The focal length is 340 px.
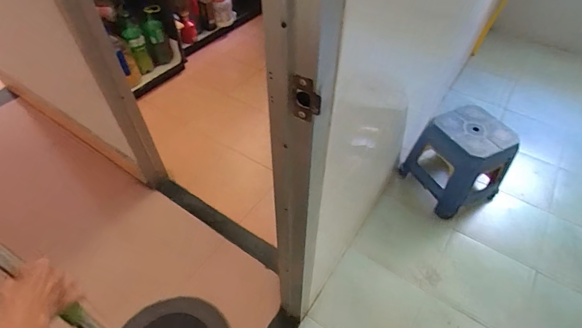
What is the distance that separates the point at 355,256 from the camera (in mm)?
1276

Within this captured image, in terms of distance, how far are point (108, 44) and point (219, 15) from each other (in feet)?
4.661

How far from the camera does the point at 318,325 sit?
3.697ft

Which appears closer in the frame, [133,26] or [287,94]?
[287,94]

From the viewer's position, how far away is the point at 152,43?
6.325ft

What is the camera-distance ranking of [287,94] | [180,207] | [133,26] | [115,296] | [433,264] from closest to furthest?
1. [287,94]
2. [115,296]
3. [433,264]
4. [180,207]
5. [133,26]

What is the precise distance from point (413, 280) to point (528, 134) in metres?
1.059

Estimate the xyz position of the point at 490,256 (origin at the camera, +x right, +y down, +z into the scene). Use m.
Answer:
(0.753, 0.349, 1.278)

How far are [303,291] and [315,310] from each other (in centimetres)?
10.9

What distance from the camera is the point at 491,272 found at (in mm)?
1241

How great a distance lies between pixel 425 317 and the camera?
1.142 metres

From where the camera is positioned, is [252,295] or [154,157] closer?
[252,295]

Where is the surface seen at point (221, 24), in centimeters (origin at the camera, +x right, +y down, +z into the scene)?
(-47.0, -93.8, 227.9)

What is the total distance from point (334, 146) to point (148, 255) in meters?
0.800

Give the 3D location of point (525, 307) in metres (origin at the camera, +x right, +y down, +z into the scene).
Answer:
(0.796, 0.486, 1.147)

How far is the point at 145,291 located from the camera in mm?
1141

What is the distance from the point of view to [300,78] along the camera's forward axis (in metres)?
0.403

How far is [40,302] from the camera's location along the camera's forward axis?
0.399 meters

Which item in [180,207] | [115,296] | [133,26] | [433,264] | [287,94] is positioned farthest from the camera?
[133,26]

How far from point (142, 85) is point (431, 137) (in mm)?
1583

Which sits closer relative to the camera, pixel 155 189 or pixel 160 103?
pixel 155 189

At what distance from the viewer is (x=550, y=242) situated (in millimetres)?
1317

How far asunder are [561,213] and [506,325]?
0.605 metres
